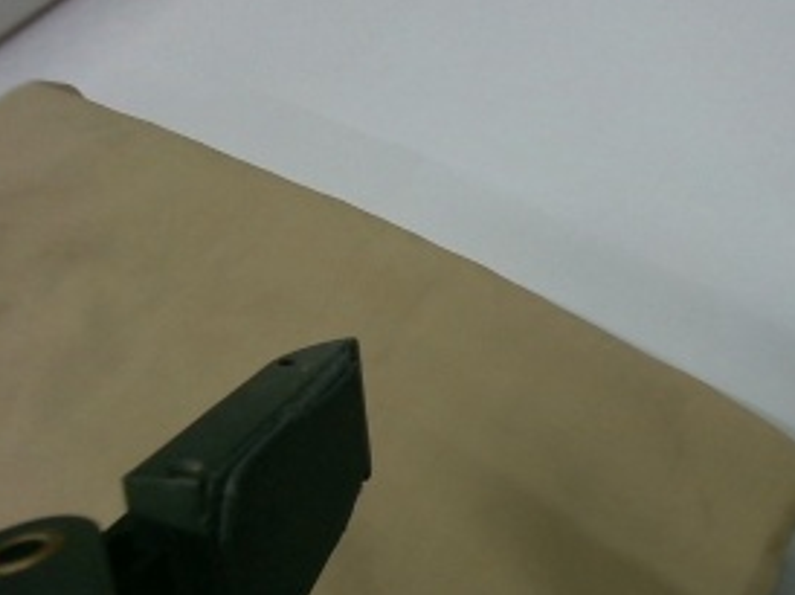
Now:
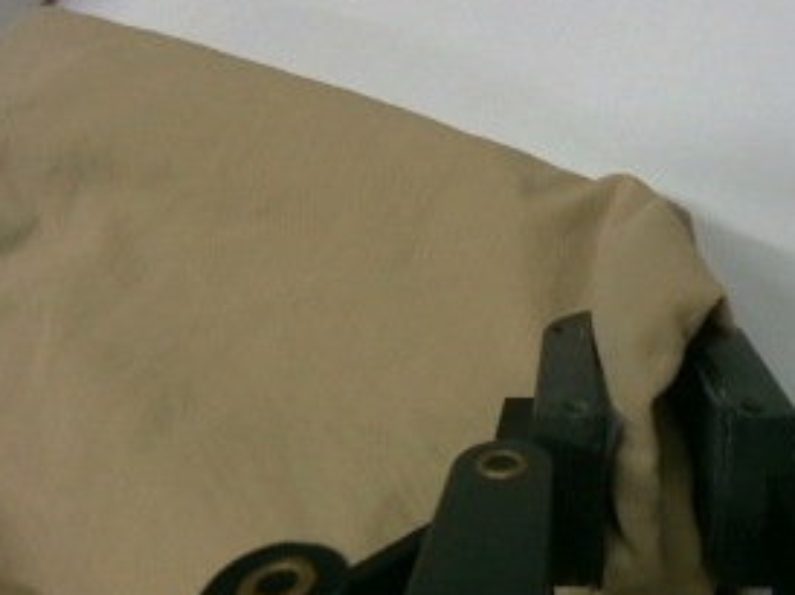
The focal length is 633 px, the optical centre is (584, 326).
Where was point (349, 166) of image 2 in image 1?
[332, 272]
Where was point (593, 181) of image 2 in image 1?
[559, 317]
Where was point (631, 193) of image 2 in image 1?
[591, 332]
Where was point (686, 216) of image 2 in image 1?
[635, 356]
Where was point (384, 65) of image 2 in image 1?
[367, 181]
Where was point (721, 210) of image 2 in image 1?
[662, 354]
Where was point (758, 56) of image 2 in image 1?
[694, 233]
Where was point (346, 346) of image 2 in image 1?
hidden
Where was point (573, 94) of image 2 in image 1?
[542, 238]
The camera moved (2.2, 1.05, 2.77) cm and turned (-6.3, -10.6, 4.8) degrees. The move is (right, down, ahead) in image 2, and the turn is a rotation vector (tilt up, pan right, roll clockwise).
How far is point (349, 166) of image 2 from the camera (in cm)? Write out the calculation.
Match in image 1: (332, 272)
Lens distortion: small
Without the rotation = (332, 272) rotated by (6.3, 10.6, -4.8) degrees = (451, 222)
Disparity in x = 451 - 349 = 102 px
Pixels from centre = 451 - 584 = -133 px
Depth = (focal length * move right - pixels from centre * move ahead) / disparity = (633 * 2.2 - (-133) * 2.77) / 102 = (1392.6 - (-368.41)) / 102 = 1761.01 / 102 = 17.3 cm
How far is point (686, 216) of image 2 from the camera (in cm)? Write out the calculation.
Match in image 1: (635, 356)
Lens distortion: small
Without the rotation = (635, 356) rotated by (6.3, 10.6, -4.8) degrees = (756, 276)
Disparity in x = 756 - 686 = 70 px
Pixels from centre = 756 - 584 = 172 px
Depth = (focal length * move right - pixels from centre * move ahead) / disparity = (633 * 2.2 - 172 * 2.77) / 70 = (1392.6 - 476.44) / 70 = 916.16 / 70 = 13.1 cm
